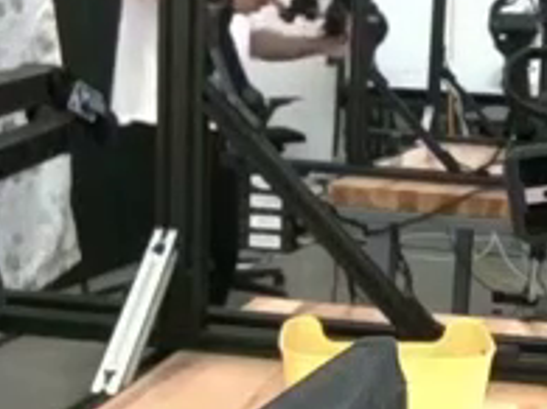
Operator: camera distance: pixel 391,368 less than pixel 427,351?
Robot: yes
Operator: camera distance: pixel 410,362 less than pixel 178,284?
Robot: yes
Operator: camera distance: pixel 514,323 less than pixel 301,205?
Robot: no
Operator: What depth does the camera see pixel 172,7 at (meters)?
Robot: 0.797 m or so.
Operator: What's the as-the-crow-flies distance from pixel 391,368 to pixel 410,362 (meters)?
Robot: Approximately 0.604 m.
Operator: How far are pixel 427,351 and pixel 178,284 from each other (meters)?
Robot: Around 0.229 m, point to point.
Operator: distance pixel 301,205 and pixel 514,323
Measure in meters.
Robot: Estimated: 0.284 m.
